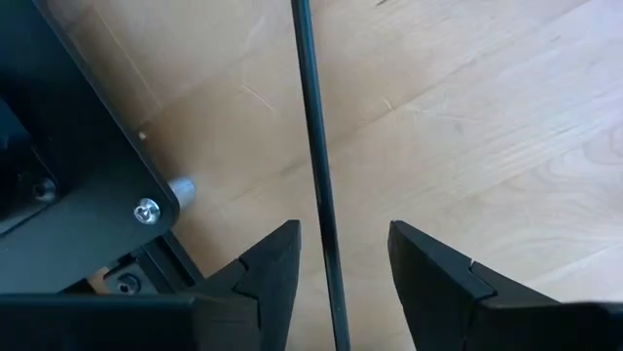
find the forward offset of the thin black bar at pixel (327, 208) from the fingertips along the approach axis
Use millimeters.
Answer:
22
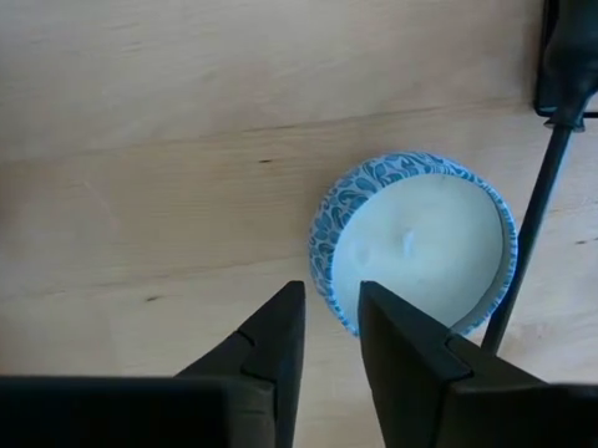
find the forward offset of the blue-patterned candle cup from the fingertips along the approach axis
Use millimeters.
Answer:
18
